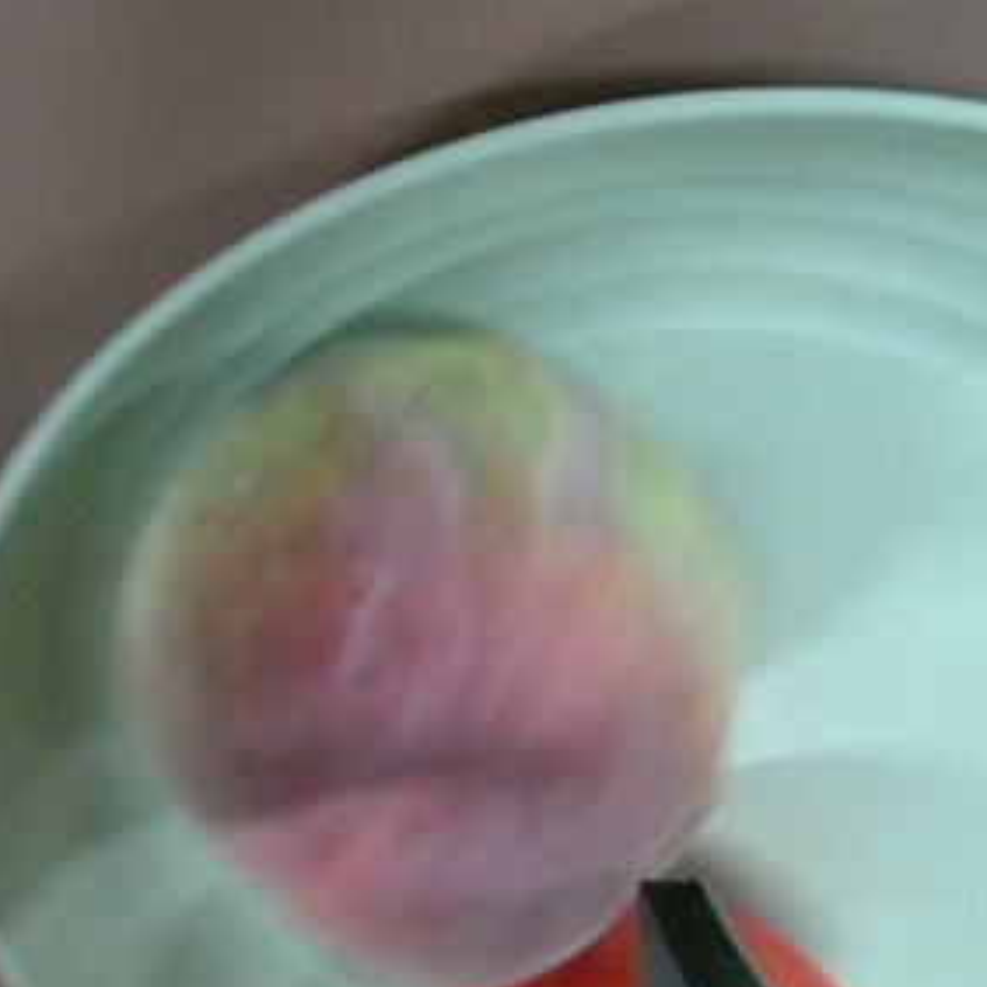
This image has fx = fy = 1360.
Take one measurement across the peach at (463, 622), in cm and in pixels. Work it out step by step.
Physical size ≈ 7.9 cm
Endpoints: (228, 858), (649, 437)
Size in the image = √((649 − 228)² + (858 − 437)²) = 595 px
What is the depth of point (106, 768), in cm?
22.2
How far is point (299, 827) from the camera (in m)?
0.163
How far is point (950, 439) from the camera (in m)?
0.183
